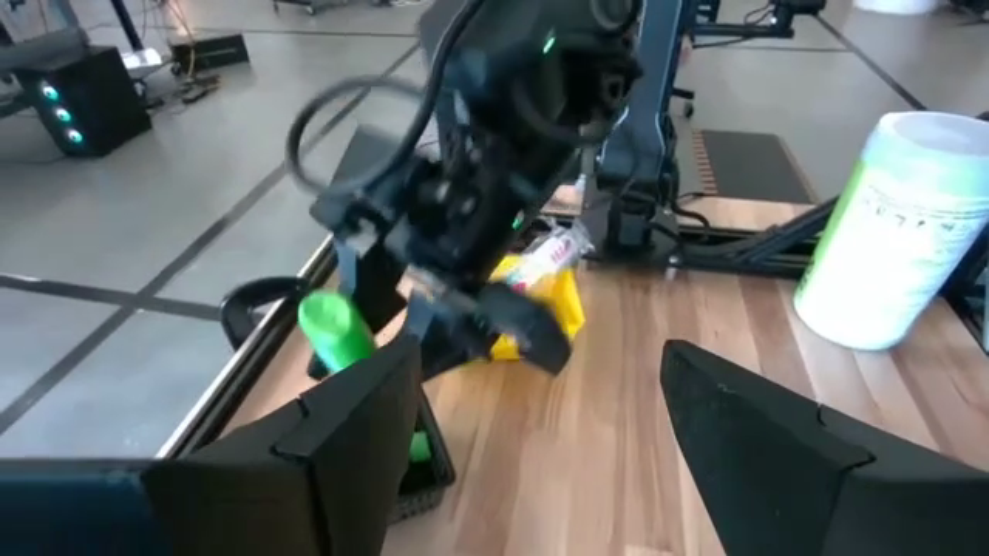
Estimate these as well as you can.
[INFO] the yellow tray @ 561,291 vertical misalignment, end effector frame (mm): 135 down
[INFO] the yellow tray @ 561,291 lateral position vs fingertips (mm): 56 to the right
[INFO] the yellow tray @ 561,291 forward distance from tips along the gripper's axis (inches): 15.8
